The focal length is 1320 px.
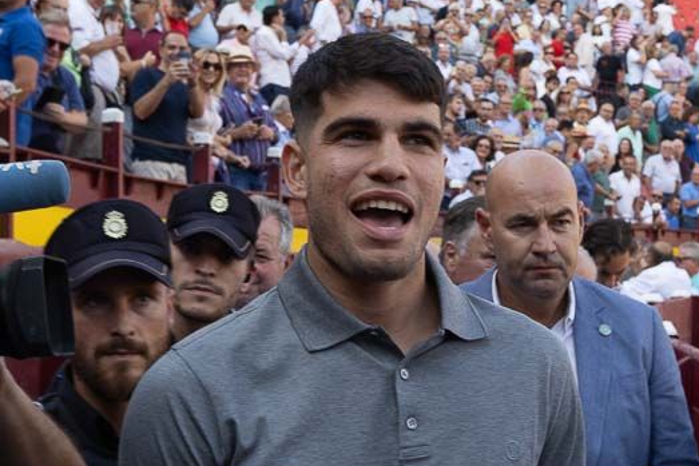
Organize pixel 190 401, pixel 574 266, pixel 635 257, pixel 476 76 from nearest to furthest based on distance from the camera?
1. pixel 190 401
2. pixel 574 266
3. pixel 635 257
4. pixel 476 76

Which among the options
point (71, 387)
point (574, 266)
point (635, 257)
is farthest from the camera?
point (635, 257)

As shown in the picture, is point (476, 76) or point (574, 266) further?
point (476, 76)

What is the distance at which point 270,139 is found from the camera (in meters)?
9.41

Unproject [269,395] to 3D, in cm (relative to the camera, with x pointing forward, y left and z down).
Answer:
(163, 10, 20)

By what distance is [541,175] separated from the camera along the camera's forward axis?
2.96 meters

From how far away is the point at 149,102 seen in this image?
847 cm

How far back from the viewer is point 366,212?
1.75m

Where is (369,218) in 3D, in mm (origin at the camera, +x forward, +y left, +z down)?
(1749, -27, -19)

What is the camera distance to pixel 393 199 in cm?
174

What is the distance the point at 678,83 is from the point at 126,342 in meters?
18.4

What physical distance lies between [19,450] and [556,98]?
16.0 metres

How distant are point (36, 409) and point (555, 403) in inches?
27.2

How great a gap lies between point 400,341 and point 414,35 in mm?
15161

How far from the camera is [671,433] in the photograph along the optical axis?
8.66 ft

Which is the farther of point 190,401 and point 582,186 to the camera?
point 582,186

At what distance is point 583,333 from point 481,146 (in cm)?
930

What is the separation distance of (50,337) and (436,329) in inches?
20.2

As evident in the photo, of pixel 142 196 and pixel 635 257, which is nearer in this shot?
pixel 142 196

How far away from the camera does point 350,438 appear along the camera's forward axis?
1.62 meters

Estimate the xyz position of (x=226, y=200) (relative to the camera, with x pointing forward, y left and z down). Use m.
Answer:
(2.87, 0.27, -0.07)

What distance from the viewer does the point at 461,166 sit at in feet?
37.5

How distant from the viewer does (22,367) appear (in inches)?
151
